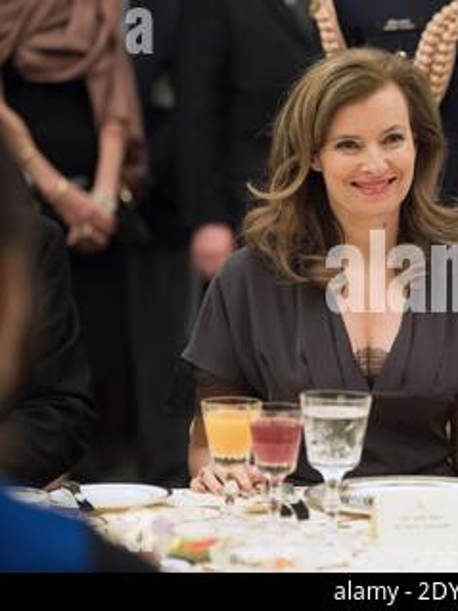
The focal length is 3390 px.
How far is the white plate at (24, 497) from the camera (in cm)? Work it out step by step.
Edges: (4, 490), (50, 499)
True size parallel to the image plane ≈ 6.2 cm
Apparent size = √((50 - 4)² + (499 - 490)²) = 47 px
Distance = focal length × true size / apparent size = 3390 × 6.2 / 47 = 447.2 cm
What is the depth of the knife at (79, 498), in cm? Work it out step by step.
Edges: (68, 480), (89, 512)
True size parallel to the image plane ≈ 5.3 cm
Apparent size = √((89 - 68)² + (512 - 480)²) = 38 px
Distance = focal length × true size / apparent size = 3390 × 5.3 / 38 = 472.8 cm
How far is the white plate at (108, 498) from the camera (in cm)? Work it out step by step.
Edges: (48, 495), (169, 495)
True size parallel to the image plane ≈ 16.8 cm
Apparent size = 169 - 48 = 121 px
Distance = focal length × true size / apparent size = 3390 × 16.8 / 121 = 470.7 cm
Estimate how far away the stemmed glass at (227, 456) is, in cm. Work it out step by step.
Edges: (230, 396), (230, 503)
True size parallel to the image plane ≈ 14.2 cm
Apparent size = 503 - 396 = 107 px
Distance = focal length × true size / apparent size = 3390 × 14.2 / 107 = 449.9 cm
